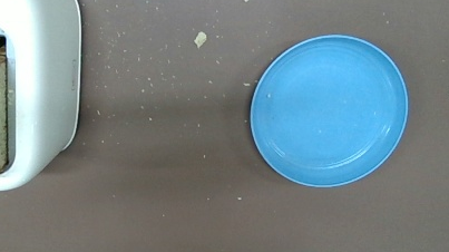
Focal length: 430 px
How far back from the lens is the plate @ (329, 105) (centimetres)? 56.3 centimetres
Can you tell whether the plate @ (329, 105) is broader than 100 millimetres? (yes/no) yes
